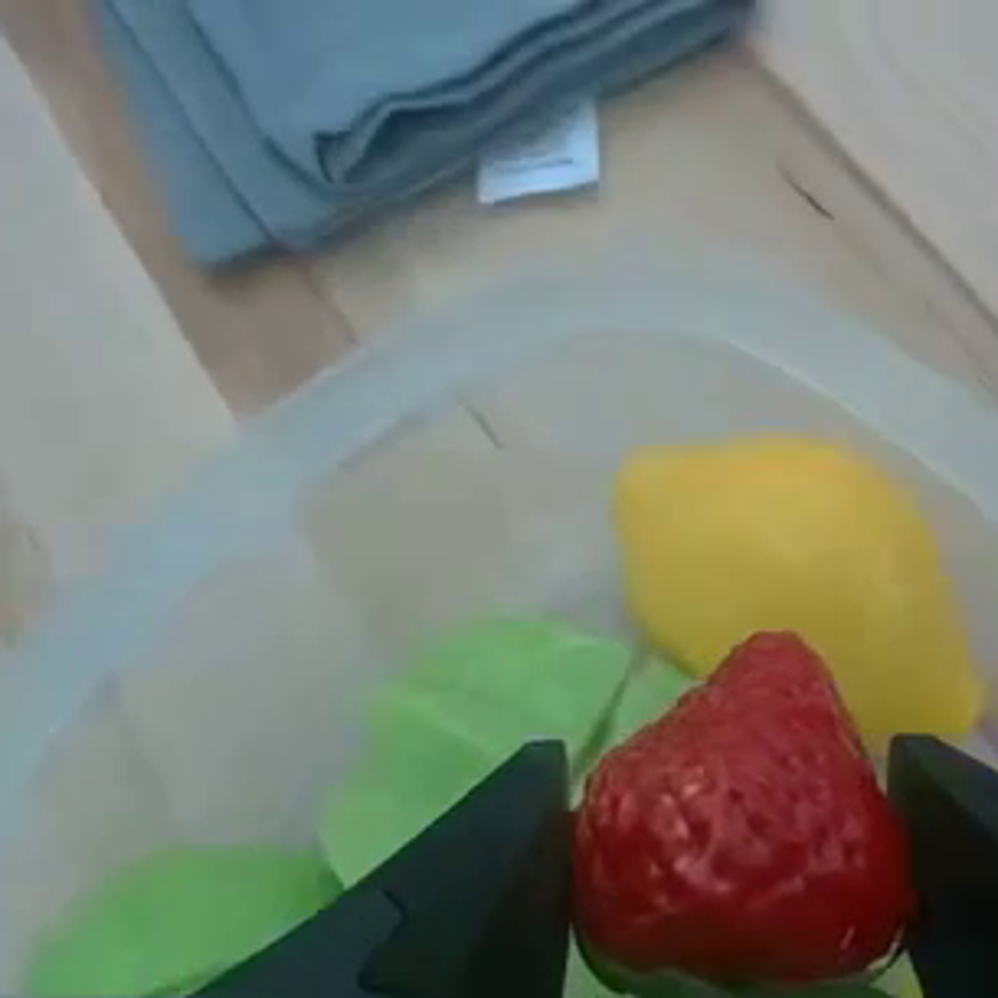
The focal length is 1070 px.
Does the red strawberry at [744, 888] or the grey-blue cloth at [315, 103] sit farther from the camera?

grey-blue cloth

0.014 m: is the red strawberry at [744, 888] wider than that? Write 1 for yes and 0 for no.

1

